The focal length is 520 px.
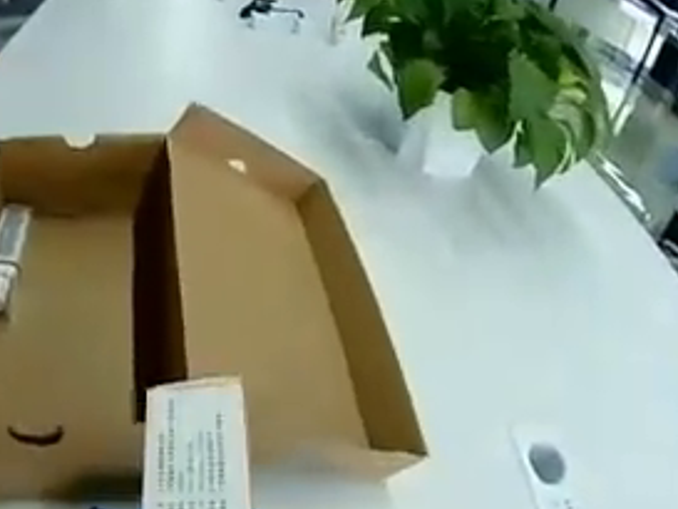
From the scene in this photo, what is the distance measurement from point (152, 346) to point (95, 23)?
889 mm

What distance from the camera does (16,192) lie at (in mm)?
406

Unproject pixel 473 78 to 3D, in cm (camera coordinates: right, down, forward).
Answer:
(16.7, -21.3, 58.8)

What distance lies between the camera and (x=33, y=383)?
30.4 centimetres

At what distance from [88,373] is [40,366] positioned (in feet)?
0.118

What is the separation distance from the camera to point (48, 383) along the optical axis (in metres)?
0.308

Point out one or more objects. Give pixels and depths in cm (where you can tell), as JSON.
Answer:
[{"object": "table", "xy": [619, 391], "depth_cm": 51.8}, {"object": "open shoe box", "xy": [147, 328]}]

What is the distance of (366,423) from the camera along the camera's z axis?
0.354 m

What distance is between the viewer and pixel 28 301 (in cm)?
35.6

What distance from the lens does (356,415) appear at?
0.354 m

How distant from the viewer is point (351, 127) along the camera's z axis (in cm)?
77.2

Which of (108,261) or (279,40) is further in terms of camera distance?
(279,40)

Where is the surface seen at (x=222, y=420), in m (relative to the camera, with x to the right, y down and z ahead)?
(-0.032, 0.046, 0.137)

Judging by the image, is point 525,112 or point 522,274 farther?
point 522,274

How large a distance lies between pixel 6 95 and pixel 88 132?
19.3cm

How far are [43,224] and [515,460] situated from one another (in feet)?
1.523

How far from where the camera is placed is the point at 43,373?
1.026ft
